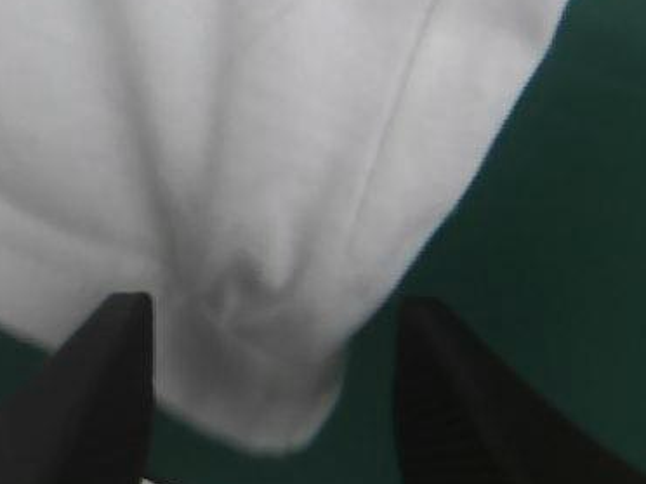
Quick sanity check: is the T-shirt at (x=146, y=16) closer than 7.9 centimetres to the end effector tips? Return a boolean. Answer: True
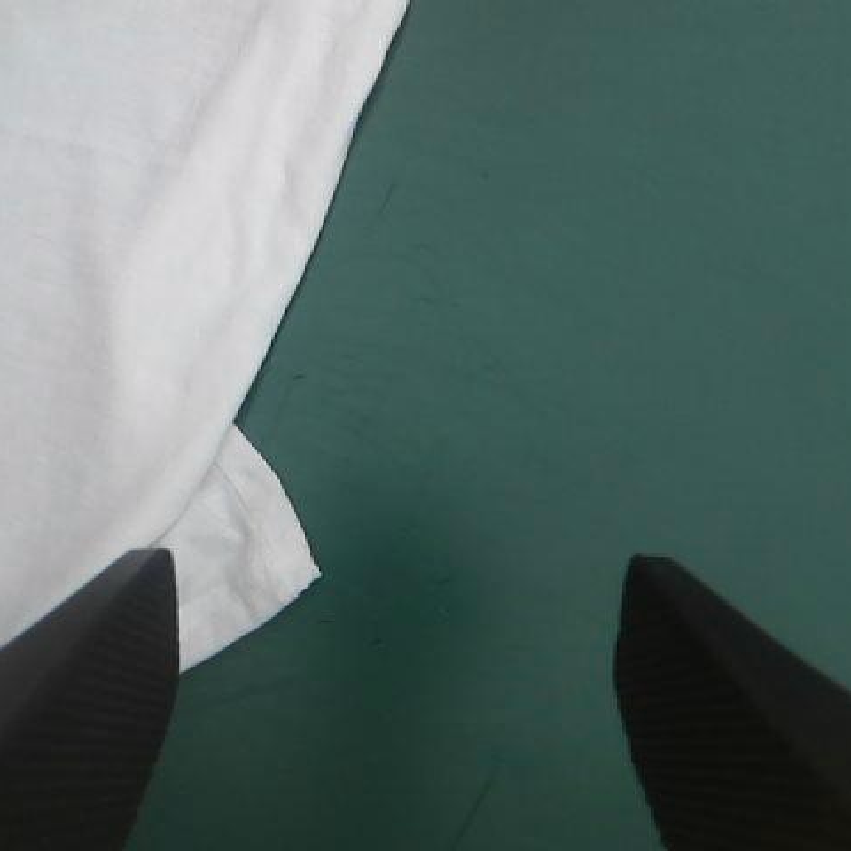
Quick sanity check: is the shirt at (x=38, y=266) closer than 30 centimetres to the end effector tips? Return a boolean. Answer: True
